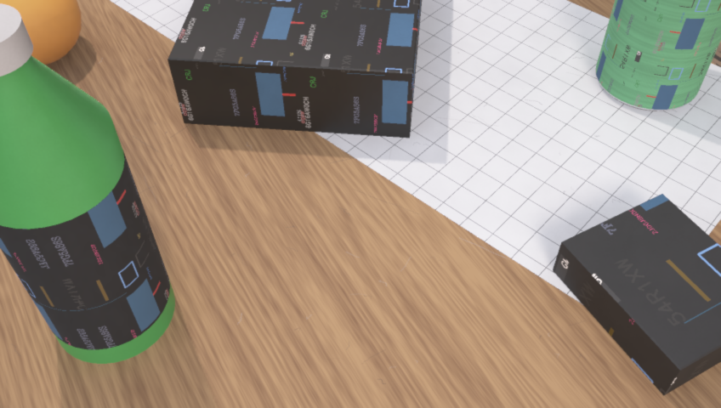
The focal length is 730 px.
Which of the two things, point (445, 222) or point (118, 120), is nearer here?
point (445, 222)

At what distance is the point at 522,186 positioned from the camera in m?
0.476

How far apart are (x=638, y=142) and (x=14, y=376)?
0.414m

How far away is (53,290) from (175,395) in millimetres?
86

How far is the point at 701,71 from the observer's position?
0.500 meters

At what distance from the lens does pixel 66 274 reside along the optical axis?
13.14 inches

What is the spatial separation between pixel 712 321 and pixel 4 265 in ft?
1.310

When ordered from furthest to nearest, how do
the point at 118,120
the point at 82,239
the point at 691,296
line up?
the point at 118,120 > the point at 691,296 > the point at 82,239

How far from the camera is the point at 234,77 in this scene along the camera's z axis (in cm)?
48.2

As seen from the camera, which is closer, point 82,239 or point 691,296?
point 82,239

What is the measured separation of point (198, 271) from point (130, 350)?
63 mm

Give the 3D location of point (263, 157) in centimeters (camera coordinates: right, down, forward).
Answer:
(-6.6, -3.1, 49.7)

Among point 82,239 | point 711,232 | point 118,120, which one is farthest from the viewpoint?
point 118,120

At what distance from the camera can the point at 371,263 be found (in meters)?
0.438

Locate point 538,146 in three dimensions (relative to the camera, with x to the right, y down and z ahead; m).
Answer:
(0.122, -0.039, 0.501)

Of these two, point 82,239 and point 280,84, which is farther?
point 280,84

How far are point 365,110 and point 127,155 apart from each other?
165 mm

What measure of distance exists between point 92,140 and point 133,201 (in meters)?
0.047

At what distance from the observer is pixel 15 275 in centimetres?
43.4

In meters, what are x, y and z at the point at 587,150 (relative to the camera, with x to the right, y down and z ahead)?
(0.154, -0.037, 0.498)

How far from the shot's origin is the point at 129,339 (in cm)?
38.6

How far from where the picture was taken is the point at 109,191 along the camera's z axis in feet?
1.053

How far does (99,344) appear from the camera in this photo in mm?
380
